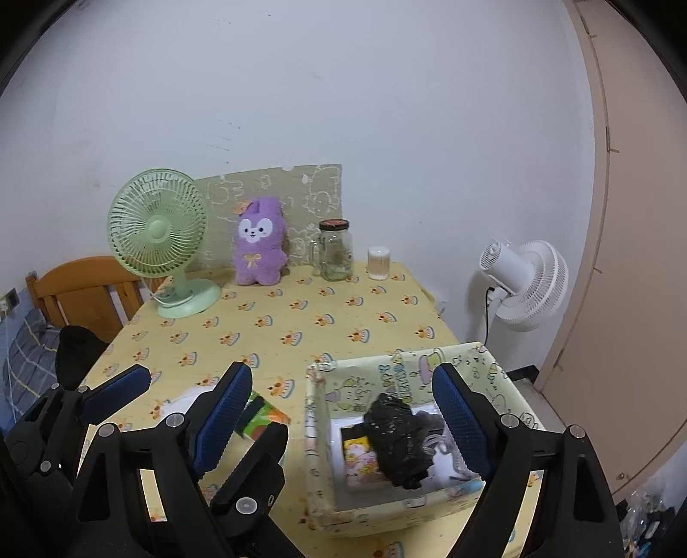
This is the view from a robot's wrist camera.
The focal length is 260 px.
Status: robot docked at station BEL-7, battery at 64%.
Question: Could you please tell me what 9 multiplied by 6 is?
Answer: Nine multiplied by six is 54.

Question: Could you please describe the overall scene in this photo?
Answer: A table with a yellow patterned cover stands against a pale wall, holding a green fan, a purple plush toy, a glass jar and a cartoon-print basket with a few items inside. A white fan stands to the right, a wooden chair is at the left, and the black gripper with blue pads is in the foreground.

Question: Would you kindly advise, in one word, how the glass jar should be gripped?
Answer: Gently

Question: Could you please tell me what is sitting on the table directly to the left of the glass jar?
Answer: A purple plush toy

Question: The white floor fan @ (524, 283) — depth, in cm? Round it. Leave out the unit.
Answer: 62

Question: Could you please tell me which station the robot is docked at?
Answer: The robot is docked at station BEL-7.

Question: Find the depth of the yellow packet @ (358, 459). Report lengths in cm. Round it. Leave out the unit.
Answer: 22

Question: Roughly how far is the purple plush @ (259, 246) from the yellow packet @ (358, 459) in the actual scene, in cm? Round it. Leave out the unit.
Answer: 52

